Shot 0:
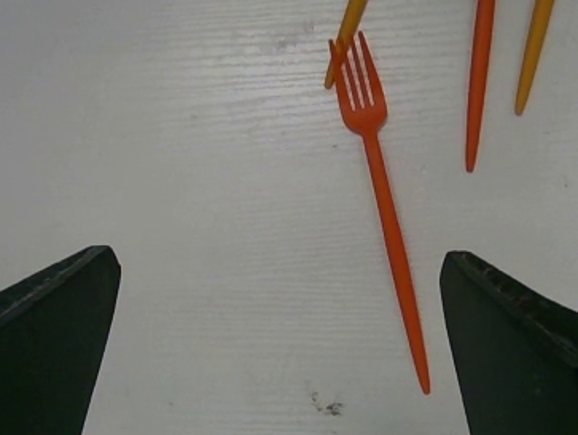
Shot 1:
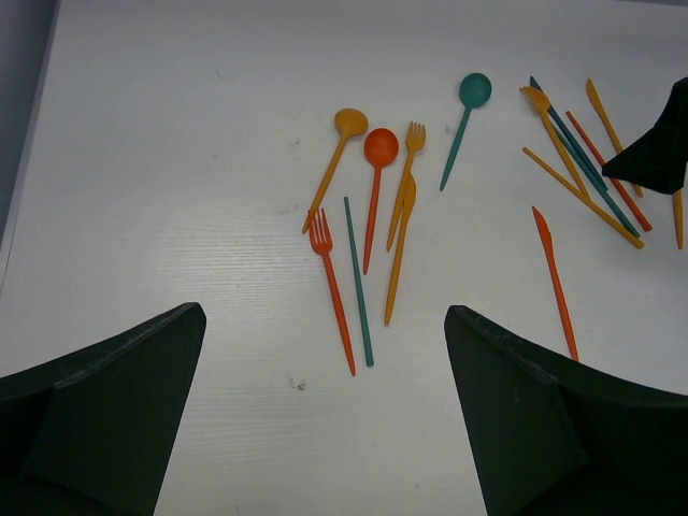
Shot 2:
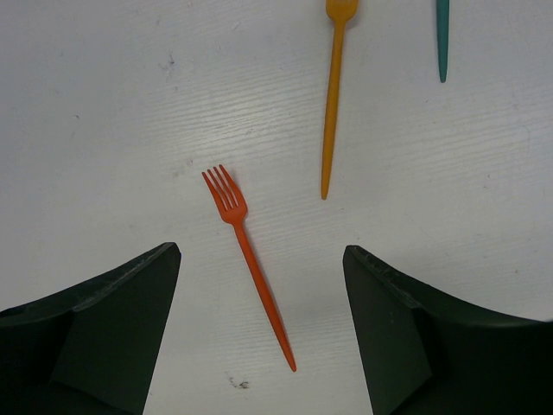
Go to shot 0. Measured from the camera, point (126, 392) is 32.8cm away.
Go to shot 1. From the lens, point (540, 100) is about 54.0cm away.
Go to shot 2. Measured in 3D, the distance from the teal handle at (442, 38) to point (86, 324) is 28.2cm.
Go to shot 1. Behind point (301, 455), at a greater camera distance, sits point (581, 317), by 7.9cm.
